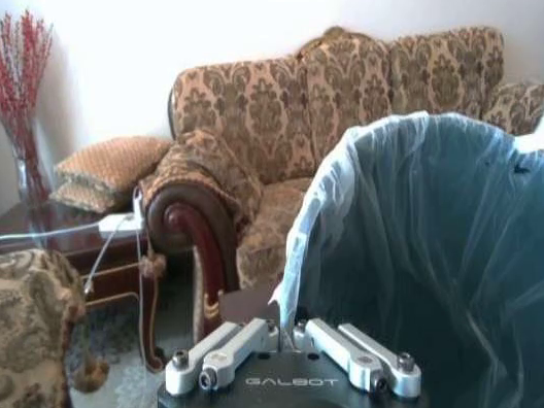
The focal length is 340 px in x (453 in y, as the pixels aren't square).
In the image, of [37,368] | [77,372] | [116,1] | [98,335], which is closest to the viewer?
[37,368]

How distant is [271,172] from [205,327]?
780 mm

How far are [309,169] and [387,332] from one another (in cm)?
165.3

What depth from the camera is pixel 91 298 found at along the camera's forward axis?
1.327 meters

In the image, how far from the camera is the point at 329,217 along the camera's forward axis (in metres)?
0.234

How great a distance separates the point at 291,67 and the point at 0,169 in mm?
1774

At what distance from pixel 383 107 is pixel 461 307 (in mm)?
1898

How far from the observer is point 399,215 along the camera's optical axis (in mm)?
261

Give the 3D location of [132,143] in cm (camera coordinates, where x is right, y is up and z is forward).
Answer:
(-73.4, 23.8, 172.8)

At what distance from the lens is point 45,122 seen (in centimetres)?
192.4

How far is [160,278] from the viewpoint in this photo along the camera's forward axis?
1358mm

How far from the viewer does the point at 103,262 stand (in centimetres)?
132.0

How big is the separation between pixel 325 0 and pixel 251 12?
0.481 meters

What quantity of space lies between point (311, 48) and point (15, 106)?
163.9 cm

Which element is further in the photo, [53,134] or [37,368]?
[53,134]

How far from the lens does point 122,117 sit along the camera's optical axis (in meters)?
2.008

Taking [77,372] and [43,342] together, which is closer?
[43,342]

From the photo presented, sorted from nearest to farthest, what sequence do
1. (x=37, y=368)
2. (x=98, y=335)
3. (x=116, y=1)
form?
(x=37, y=368), (x=98, y=335), (x=116, y=1)

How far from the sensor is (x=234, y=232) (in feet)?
4.522

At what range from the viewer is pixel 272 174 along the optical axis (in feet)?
6.166

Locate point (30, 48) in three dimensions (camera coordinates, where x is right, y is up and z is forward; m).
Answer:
(-1.312, 0.631, 1.762)

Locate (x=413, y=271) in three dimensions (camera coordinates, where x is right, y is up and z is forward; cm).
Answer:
(11.4, -4.1, 27.2)

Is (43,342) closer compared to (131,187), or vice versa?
(43,342)
